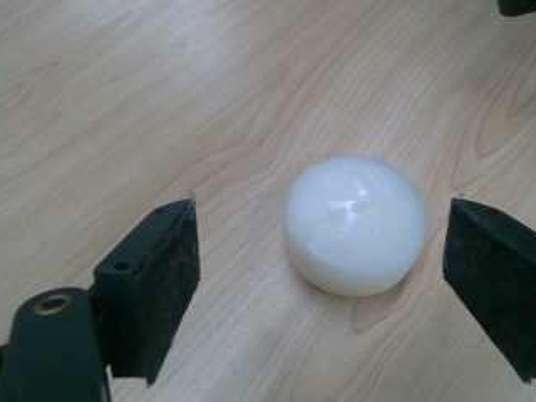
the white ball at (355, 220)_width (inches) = 2.4
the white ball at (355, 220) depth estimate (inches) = 6.3
